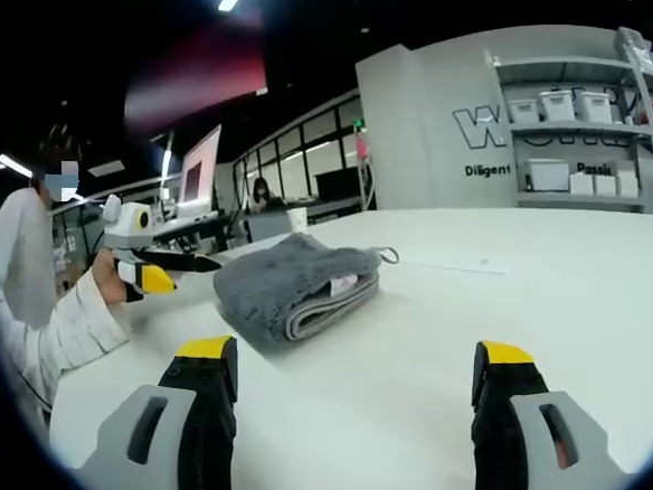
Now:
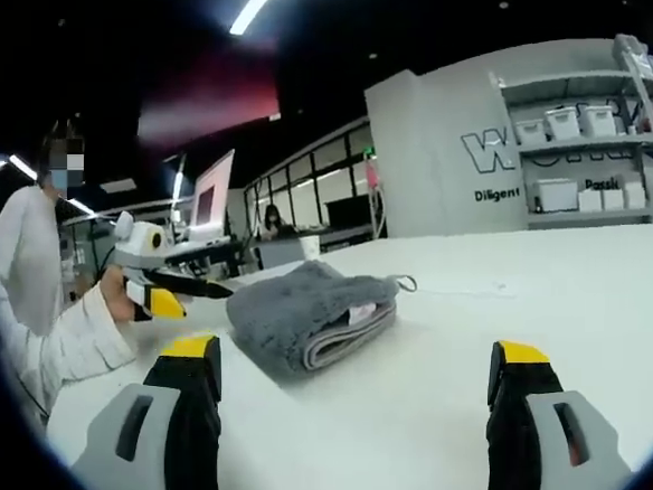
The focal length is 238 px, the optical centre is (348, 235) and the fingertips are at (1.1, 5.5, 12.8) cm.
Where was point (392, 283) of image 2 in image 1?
[373, 255]
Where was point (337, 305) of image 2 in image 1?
[318, 277]
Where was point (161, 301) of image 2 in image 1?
[152, 277]
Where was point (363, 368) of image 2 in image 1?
[346, 339]
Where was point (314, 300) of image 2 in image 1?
[297, 272]
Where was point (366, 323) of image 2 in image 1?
[347, 295]
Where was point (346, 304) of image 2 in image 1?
[327, 276]
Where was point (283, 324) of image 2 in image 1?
[266, 296]
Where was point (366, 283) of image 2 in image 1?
[347, 255]
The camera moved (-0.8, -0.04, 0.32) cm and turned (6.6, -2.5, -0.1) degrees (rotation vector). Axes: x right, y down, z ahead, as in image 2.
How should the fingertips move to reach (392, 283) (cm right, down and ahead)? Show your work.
In image 1: (373, 255)
Lens distortion: small
Corrected for the turn = (373, 255) rotated by (-6.6, 2.5, 0.1) degrees = (384, 283)
Shift in x = 384 - 392 = -8 px, too small to triangulate
Depth by eye ≈ 24.4 cm
Right of the camera ≈ 4.6 cm
Down from the camera ≈ 5.1 cm
From the fingertips = (right, down, depth) - fingertips = (4.6, 5.1, 24.4) - (1.1, 5.5, 12.8) = (3.5, -0.4, 11.6) cm
Would the fingertips close on that exact spot? no
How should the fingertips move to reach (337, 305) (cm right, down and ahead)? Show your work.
In image 1: (318, 277)
Lens distortion: small
Corrected for the turn = (318, 277) rotated by (-6.6, 2.5, 0.1) degrees = (328, 306)
Shift in x = 328 - 337 = -9 px, too small to triangulate
Depth by eye ≈ 20.8 cm
Right of the camera ≈ -1.1 cm
Down from the camera ≈ 6.4 cm
From the fingertips = (right, down, depth) - fingertips = (-1.1, 6.4, 20.8) - (1.1, 5.5, 12.8) = (-2.2, 0.9, 8.0) cm
Would the fingertips close on that exact spot? no
